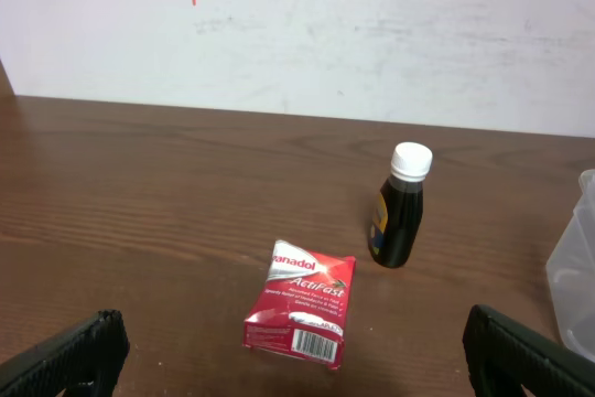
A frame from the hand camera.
> Sweeping your eyes across this photo in one direction, from which side, right or left, should you start so that the bottle at pixel (x=400, y=210) is seen before the red packet at pixel (x=301, y=303)?
right
> Which of the red packet at pixel (x=301, y=303) or the bottle at pixel (x=400, y=210) survives longer if the picture is cropped upward from its bottom?
the bottle
> If the bottle at pixel (x=400, y=210) were shoved sideways into the red packet at pixel (x=301, y=303), which side of the bottle at pixel (x=400, y=210) would take the hit, right or left, as the camera sees it?
left
